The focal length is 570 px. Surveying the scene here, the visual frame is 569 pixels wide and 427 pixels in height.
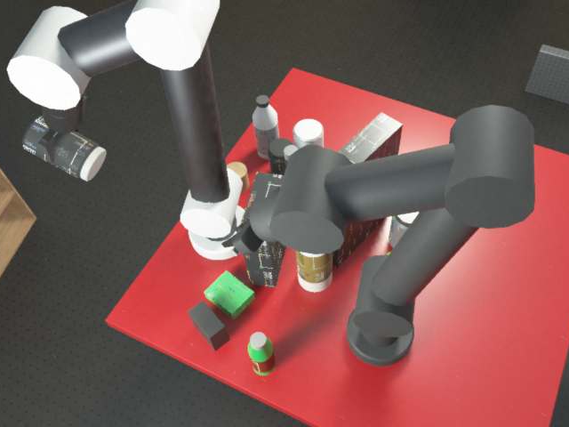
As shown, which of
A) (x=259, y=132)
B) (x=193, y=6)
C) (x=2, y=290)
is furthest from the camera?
(x=2, y=290)

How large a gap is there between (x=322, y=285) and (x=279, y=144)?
0.363 metres

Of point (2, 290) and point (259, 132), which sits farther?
point (2, 290)

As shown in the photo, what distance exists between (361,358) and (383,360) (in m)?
0.047

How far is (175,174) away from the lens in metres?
2.390

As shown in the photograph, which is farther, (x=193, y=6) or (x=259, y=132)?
(x=259, y=132)

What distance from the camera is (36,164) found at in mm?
2469

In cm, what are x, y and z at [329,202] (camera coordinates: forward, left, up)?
(76.2, -6.0, 1.5)

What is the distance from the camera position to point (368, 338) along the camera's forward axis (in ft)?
3.729

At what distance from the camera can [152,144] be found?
2494mm

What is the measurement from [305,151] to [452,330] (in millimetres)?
598

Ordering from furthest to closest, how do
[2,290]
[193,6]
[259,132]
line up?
[2,290], [259,132], [193,6]

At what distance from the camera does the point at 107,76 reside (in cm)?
276.2

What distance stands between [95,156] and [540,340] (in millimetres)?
980

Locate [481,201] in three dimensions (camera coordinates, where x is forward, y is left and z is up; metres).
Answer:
(0.678, -0.236, 0.014)

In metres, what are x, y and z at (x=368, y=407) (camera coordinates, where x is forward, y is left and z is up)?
(1.111, -0.163, -0.378)

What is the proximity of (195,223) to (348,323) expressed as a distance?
0.383 m

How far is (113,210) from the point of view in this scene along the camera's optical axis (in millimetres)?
2305

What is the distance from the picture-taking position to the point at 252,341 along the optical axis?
3.513 ft

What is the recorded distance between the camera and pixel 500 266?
4.156 feet

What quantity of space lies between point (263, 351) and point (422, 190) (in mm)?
514

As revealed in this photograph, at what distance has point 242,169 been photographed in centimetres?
139.7
